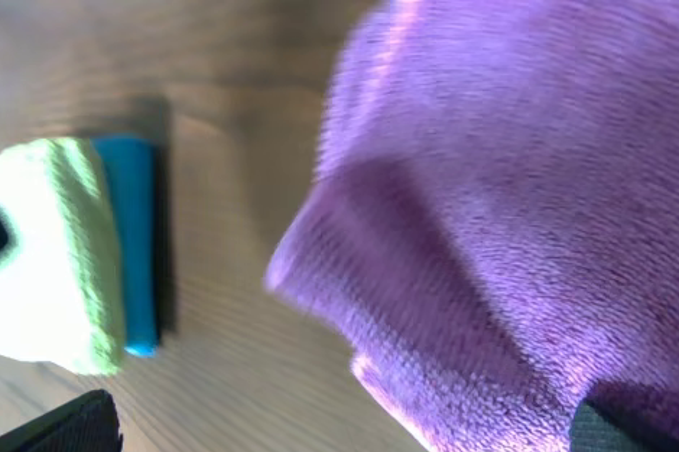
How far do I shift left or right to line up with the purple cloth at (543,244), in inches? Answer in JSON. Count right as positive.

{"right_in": 1.8}

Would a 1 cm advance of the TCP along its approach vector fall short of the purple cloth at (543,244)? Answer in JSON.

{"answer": true}

